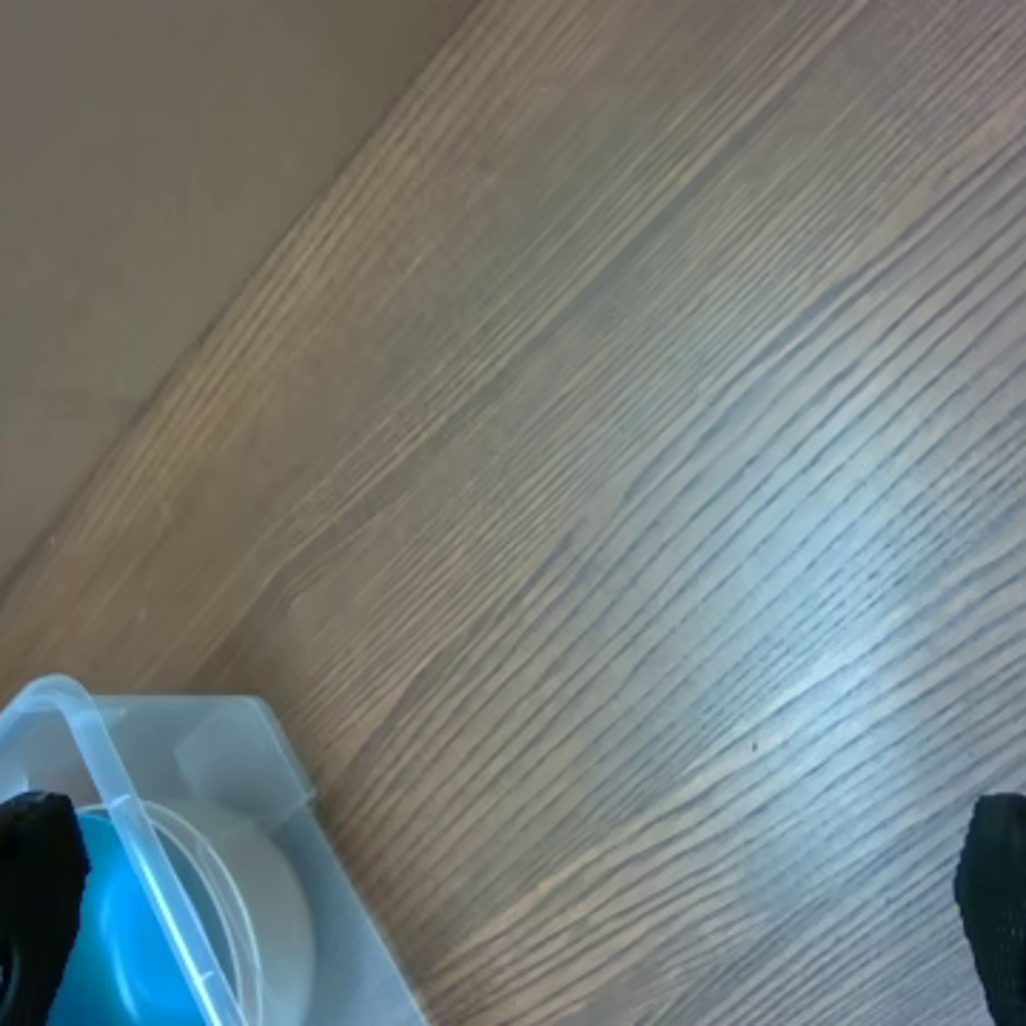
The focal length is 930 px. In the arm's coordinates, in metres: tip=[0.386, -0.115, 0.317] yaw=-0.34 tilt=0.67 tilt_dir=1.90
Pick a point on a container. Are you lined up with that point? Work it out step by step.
Container: at (169, 765)
Where the gripper would land if it went straight down: (850, 650)
Offset right in the image ≈ -0.329 m
Offset up in the image ≈ -0.070 m
Image right, in the arm's axes = (cos(yaw), sin(yaw)) = (cos(-0.34), sin(-0.34)) = (0.943, -0.333)
Image up, in the arm's axes = (-sin(yaw), cos(yaw)) = (0.333, 0.943)
Move = offset right * image right + offset up * image up = -0.329 * (0.943, -0.333) + (-0.070) * (0.333, 0.943) = (-0.334, 0.044) m
New position = tip + move = (0.386, -0.115) + (-0.334, 0.044) = (0.052, -0.071) m
Distance to move = sqrt((-0.334)^2 + 0.044^2) = 0.337 m
Lined up (within 0.02 m)? 0.337 >= 0.02, so no
